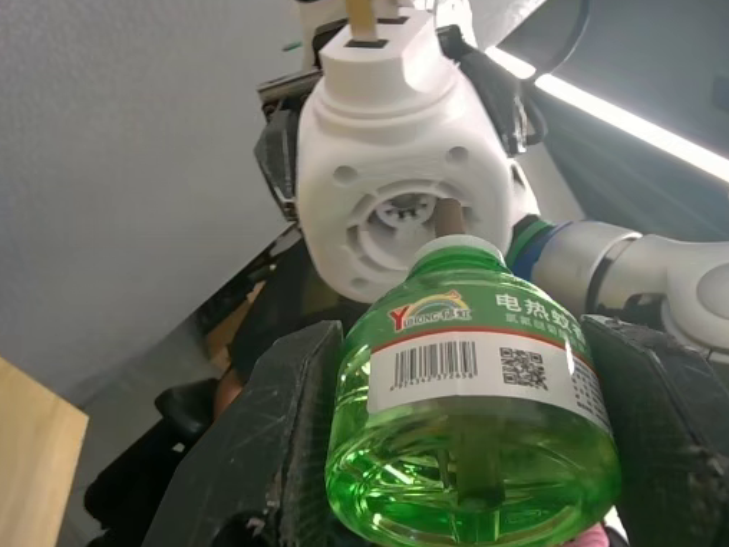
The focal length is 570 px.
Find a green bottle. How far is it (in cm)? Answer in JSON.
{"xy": [469, 450], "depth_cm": 7.7}
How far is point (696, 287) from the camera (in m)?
0.26
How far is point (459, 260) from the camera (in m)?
0.10
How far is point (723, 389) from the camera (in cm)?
6.9
